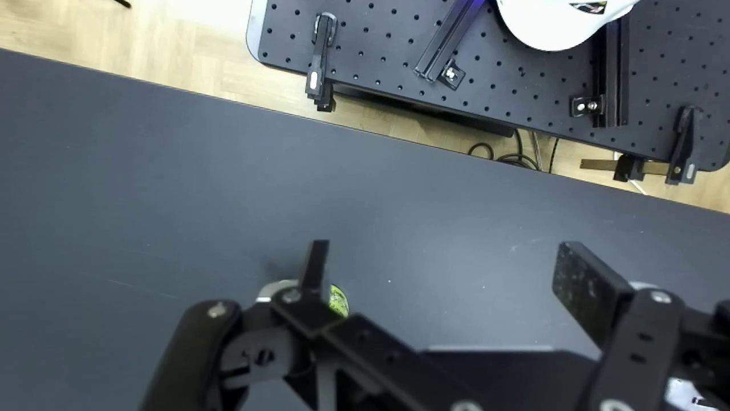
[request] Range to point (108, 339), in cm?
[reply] 64.3
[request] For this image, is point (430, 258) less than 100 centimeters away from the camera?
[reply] Yep
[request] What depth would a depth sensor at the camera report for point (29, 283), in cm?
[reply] 62.5
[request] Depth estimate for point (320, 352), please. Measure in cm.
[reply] 9.5
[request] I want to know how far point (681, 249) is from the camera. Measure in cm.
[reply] 64.1
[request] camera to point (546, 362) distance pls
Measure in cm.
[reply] 9.2
